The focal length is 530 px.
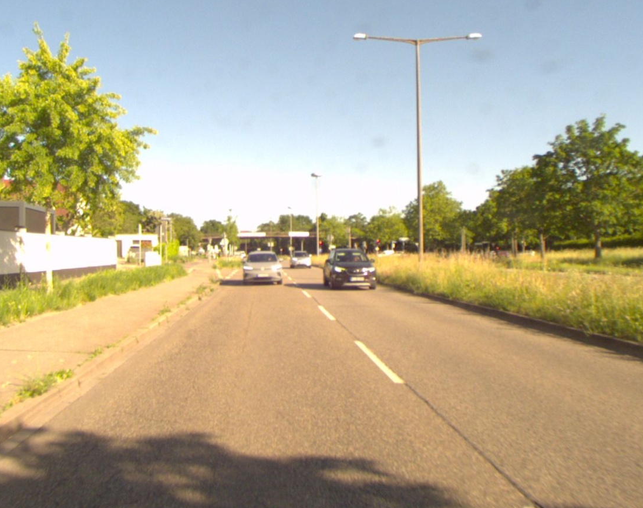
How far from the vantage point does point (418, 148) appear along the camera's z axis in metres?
27.0

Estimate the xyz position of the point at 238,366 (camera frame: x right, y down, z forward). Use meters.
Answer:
(-1.27, 1.66, 7.77)

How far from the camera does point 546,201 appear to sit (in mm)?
47299

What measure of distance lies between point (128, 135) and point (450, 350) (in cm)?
983

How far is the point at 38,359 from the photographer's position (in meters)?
7.36

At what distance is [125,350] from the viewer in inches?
334

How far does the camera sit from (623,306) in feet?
30.7

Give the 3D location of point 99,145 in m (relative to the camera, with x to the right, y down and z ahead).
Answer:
(-5.43, -2.63, 12.41)

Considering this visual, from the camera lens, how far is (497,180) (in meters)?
67.4

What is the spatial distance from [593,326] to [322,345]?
479cm

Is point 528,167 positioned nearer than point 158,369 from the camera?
No

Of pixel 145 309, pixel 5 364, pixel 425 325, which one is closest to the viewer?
pixel 5 364

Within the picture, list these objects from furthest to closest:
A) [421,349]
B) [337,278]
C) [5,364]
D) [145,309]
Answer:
1. [337,278]
2. [145,309]
3. [421,349]
4. [5,364]

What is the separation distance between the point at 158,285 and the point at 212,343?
13977 millimetres

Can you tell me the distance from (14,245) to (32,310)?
27.4ft

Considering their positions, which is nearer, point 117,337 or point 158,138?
point 117,337

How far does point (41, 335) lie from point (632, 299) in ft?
34.2

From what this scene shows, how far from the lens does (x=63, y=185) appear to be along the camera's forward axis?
12469 mm

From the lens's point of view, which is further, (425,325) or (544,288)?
(544,288)

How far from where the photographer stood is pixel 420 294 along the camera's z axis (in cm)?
1845

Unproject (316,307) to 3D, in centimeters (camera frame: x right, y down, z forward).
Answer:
(-25, 157, 1565)

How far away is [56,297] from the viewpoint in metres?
11.7

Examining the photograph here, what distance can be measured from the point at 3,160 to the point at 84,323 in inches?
204
